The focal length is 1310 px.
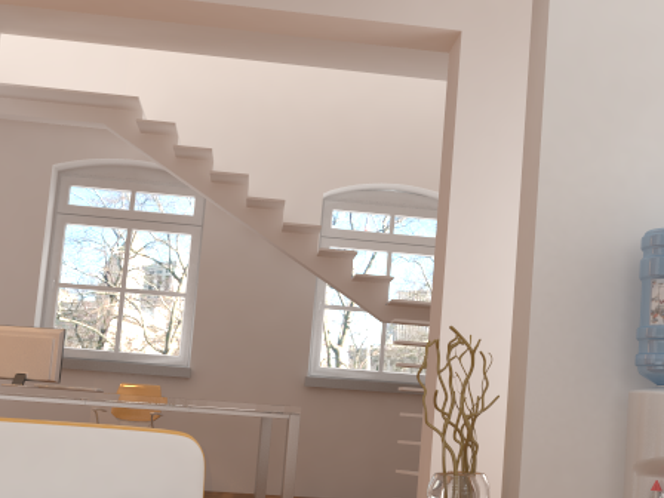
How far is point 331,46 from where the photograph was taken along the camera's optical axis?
31.9 ft

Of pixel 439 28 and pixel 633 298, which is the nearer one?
pixel 633 298

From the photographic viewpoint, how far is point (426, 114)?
457 inches

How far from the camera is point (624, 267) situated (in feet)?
16.5

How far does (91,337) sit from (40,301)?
1.92 meters

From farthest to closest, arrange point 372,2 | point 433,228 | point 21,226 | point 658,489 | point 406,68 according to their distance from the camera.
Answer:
point 433,228 → point 21,226 → point 406,68 → point 372,2 → point 658,489

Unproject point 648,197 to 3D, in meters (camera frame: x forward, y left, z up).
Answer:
(5.07, -1.24, 0.20)

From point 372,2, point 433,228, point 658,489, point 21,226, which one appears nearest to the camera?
point 658,489

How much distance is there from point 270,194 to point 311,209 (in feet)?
1.24

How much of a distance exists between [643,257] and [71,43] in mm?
7717

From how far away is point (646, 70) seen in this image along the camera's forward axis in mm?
5134

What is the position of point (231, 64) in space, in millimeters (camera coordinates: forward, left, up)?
(11559, 866, 1611)

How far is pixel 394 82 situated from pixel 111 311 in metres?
3.85

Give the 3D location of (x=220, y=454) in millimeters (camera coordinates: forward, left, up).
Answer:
(11175, 928, -1717)

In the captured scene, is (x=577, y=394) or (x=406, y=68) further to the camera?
(x=406, y=68)

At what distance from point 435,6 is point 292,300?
4256 mm

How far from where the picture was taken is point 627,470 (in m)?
4.68

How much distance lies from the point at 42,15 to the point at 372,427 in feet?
14.2

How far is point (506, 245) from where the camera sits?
7507 mm

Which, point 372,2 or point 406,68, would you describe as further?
point 406,68

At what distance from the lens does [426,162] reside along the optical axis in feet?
38.0

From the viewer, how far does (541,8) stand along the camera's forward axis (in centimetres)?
529

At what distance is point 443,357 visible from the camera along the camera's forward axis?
7.41 metres
